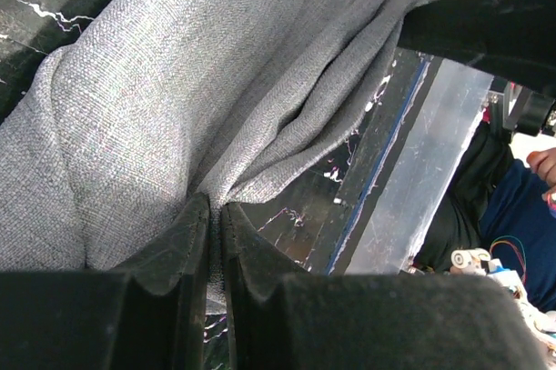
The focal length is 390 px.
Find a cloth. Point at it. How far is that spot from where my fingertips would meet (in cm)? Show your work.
Where the fingertips would meet: pixel (213, 202), depth ≈ 14.9 cm
Cloth: pixel (209, 87), depth ≈ 16.0 cm
Forward = object depth - fingertip depth = 16.0 - 14.9 = 1.1 cm
Right of the fingertips ≈ -0.2 cm
Down from the fingertips ≈ -4.5 cm
Total distance = √(forward² + right² + down²) = √(1.1² + (-0.2)² + (-4.5)²) = 4.6 cm
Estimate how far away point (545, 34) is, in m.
0.13
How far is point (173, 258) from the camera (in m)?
0.09
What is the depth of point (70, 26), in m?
0.12
